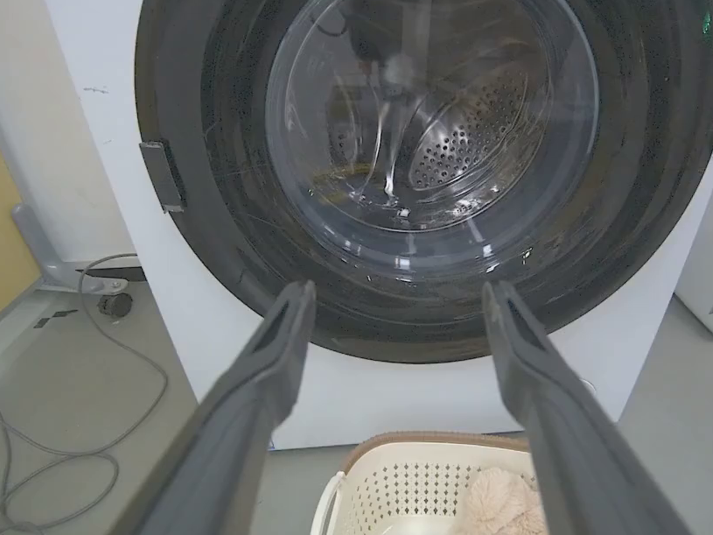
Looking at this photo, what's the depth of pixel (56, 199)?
About 1020 mm

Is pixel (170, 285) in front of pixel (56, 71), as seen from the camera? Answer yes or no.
Yes

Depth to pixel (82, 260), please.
About 1109 mm

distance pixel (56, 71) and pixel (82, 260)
About 446 mm

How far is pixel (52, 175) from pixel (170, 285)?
About 713 mm

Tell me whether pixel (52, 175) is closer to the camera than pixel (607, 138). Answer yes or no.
No

